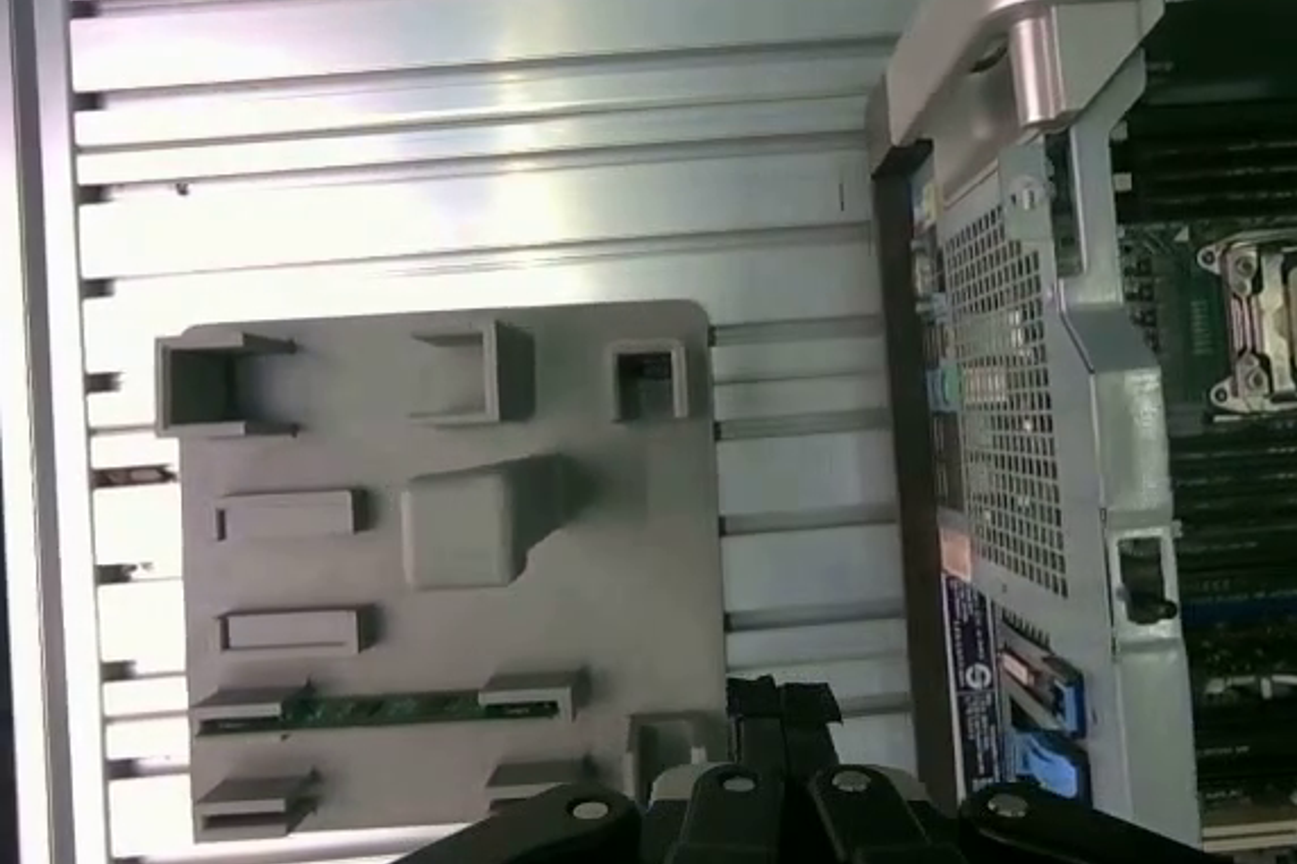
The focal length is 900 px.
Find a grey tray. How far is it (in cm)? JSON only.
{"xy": [615, 572], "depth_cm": 36.6}
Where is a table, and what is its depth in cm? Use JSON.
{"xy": [456, 73], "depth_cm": 37.9}
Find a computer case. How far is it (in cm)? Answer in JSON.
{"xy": [998, 391], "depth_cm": 27.5}
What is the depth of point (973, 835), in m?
0.112
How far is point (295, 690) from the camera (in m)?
0.353
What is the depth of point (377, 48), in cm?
37.9
